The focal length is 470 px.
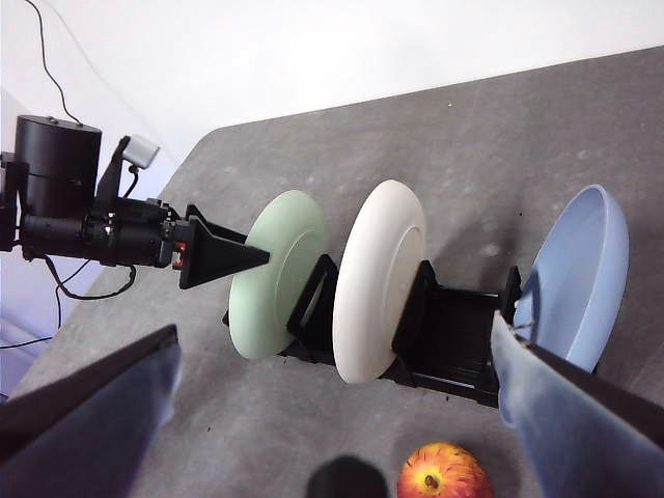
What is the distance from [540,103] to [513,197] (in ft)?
0.577

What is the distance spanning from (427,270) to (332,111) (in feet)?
1.778

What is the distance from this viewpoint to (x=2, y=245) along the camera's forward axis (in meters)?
0.363

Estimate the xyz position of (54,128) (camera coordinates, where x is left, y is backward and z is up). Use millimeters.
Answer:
(213, -351, 89)

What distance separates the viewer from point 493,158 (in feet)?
2.109

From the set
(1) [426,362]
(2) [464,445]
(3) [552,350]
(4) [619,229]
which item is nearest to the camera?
(4) [619,229]

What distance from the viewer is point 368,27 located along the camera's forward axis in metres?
0.772

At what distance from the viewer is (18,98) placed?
1307mm

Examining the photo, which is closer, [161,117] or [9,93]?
[161,117]

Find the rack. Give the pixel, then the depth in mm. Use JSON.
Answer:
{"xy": [446, 332], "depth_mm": 508}

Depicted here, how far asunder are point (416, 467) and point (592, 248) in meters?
0.225

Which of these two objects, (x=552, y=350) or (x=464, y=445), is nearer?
(x=552, y=350)

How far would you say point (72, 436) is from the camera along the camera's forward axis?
0.084 metres

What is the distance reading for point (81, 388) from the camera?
90mm

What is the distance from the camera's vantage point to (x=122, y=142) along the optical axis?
398 millimetres

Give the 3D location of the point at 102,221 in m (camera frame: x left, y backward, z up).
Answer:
(0.196, -0.387, 0.021)

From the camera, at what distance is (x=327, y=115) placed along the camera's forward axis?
935mm

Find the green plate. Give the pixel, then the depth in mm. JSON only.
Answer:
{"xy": [275, 276], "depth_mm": 471}

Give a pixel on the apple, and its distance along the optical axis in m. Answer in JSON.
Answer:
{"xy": [444, 472], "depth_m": 0.366}

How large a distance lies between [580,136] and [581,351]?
40.4cm
